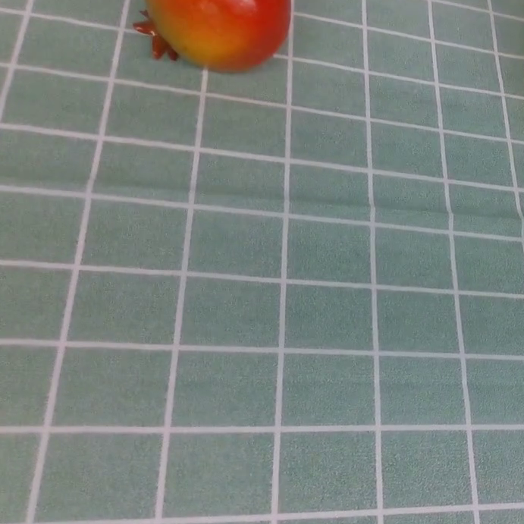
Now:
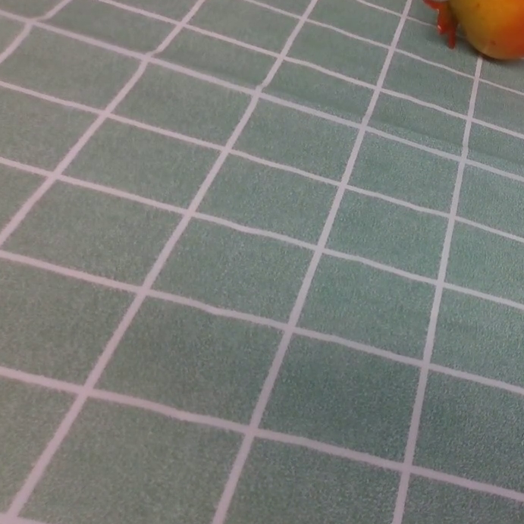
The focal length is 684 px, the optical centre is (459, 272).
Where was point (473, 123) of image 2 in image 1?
[201, 153]
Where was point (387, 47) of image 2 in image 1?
[106, 79]
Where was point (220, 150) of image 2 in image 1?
out of view
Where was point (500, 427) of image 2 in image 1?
[232, 466]
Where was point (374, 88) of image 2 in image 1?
[97, 138]
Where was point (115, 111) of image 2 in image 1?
out of view
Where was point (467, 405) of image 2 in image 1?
[204, 455]
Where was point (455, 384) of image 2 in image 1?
[193, 440]
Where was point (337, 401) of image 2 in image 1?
[93, 484]
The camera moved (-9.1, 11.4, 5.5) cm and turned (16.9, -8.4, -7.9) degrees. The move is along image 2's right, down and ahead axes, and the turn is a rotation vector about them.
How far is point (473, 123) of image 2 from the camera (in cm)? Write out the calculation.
Match in image 1: (201, 153)
Lens distortion: small
With the camera's turn undone = (201, 153) rotated by (-16.9, 8.4, 7.9) degrees = (317, 331)
Disparity in y = 331 - 123 = 208 px
Pixels from centre = 331 - 272 = 59 px
Depth = (focal length × move down - pixels from centre × move ahead) / disparity = (684 × 11.4 - 59 × 5.5) / 208 = (7797.6 - 324.5) / 208 = 7473.1 / 208 = 35.9 cm
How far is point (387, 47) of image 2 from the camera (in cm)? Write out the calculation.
Match in image 1: (106, 79)
Lens distortion: small
With the camera's turn undone = (106, 79) rotated by (-16.9, 8.4, 7.9) degrees = (250, 255)
Disparity in y = 255 - 47 = 208 px
Pixels from centre = 255 - 272 = -17 px
Depth = (focal length × move down - pixels from centre × move ahead) / disparity = (684 × 11.4 - (-17) × 5.5) / 208 = (7797.6 - (-93.5)) / 208 = 7891.1 / 208 = 37.9 cm
